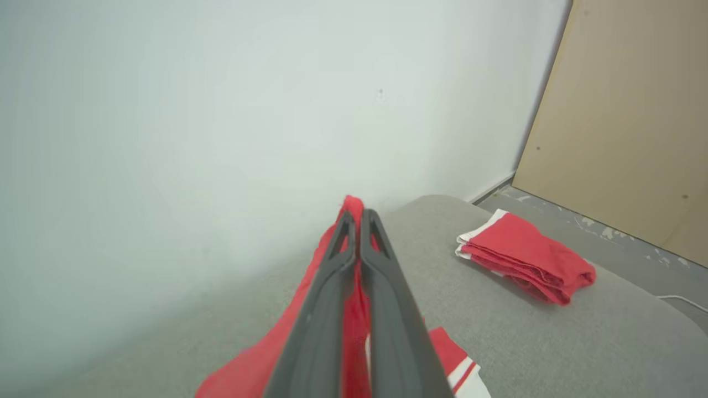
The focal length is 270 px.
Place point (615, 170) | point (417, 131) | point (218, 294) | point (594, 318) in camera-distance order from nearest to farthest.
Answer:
point (594, 318) < point (218, 294) < point (417, 131) < point (615, 170)

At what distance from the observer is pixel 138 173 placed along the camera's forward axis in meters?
0.335

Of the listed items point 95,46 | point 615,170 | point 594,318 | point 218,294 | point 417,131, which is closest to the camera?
point 95,46

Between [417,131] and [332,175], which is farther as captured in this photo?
[417,131]

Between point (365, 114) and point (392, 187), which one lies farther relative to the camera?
point (392, 187)

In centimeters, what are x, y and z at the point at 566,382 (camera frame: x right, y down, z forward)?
(22.3, 18.1, 26.7)

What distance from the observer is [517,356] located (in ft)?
0.941

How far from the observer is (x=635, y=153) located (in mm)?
888

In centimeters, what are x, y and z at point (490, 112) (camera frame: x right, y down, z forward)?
(43.8, -31.1, 84.5)

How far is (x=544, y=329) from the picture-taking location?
31.5 centimetres

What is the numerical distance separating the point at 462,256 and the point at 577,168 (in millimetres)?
995

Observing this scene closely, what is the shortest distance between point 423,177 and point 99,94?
0.686m

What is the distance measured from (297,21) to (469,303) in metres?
0.456

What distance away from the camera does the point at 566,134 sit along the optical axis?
3.368ft

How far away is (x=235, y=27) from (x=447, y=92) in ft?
1.670

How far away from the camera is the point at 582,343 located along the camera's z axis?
30.3 centimetres

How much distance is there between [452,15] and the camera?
0.558 m

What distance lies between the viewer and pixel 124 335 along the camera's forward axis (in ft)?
1.342

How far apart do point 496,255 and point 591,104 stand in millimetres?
986

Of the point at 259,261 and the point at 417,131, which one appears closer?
the point at 259,261

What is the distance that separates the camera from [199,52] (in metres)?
0.323

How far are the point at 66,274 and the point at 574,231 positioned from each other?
137.7 cm

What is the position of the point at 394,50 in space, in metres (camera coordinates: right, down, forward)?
(0.077, -0.303, 0.505)
